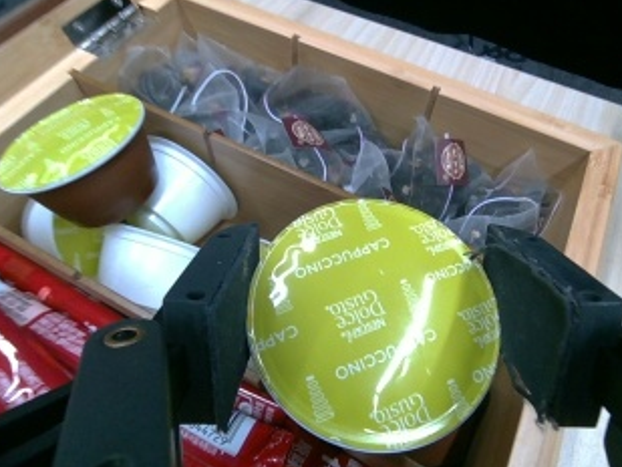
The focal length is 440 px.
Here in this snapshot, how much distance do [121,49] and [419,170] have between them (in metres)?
0.146

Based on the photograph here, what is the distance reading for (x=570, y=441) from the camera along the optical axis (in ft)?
0.596

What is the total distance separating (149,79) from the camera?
7.94 inches

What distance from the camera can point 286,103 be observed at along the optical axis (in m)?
0.203

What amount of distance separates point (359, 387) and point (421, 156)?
129 millimetres

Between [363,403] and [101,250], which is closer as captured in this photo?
[363,403]

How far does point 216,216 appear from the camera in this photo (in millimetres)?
193

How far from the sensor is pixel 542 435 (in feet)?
0.377

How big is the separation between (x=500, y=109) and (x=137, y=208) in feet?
0.498

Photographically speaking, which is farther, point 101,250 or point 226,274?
point 101,250

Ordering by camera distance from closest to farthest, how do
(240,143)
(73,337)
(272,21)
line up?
(73,337) → (240,143) → (272,21)

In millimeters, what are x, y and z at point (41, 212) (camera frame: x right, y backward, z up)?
(-106, -176, 8)

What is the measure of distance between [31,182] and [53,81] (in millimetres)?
69

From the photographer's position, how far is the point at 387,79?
192 millimetres

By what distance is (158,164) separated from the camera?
0.180 meters

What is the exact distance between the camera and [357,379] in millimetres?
79

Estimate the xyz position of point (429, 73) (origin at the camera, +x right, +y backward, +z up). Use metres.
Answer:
(0.053, -0.192, 0.072)

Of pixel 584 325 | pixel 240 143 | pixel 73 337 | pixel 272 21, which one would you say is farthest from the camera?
pixel 272 21

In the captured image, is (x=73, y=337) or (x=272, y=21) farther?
(x=272, y=21)

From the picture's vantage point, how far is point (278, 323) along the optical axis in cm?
8.6

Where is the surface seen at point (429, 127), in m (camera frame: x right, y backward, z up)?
(0.052, -0.188, 0.046)

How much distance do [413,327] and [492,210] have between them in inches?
4.77

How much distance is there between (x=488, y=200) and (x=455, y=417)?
0.424 feet
